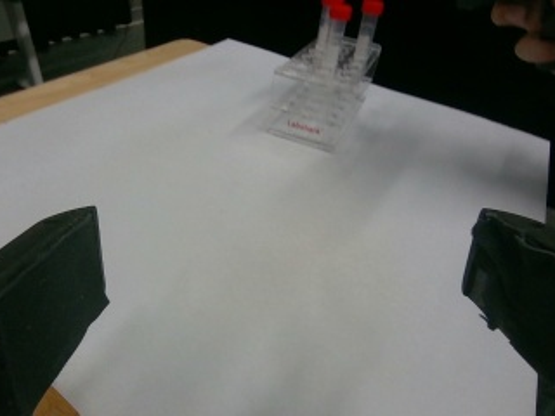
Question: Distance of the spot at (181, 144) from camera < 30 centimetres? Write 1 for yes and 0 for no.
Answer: 0

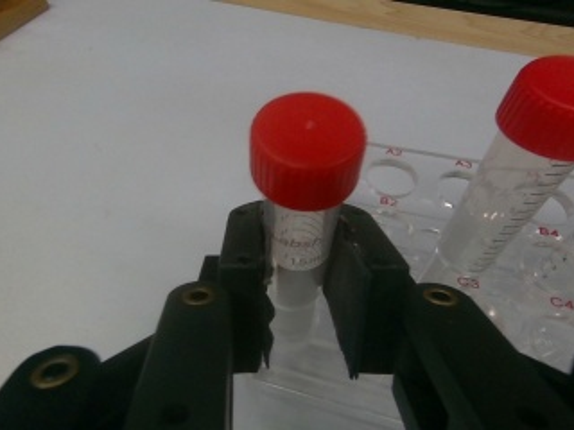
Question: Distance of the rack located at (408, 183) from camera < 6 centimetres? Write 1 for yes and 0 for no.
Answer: 0

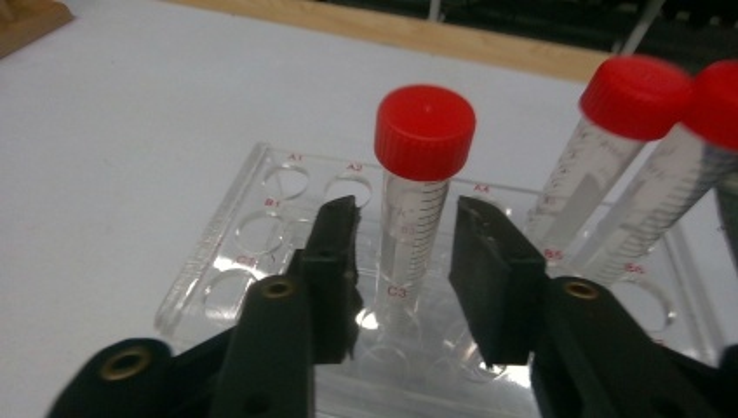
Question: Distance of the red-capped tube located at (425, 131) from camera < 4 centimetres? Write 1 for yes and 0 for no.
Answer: 0

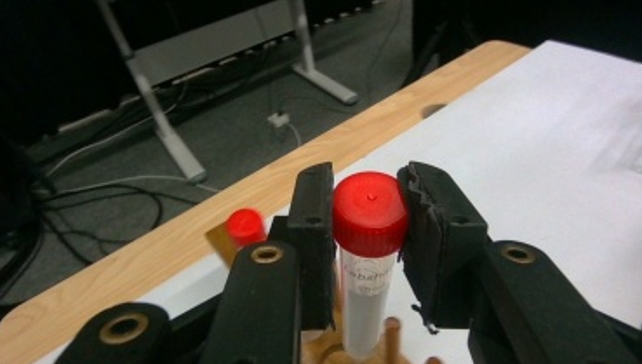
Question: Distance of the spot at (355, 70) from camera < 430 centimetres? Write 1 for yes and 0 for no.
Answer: 1

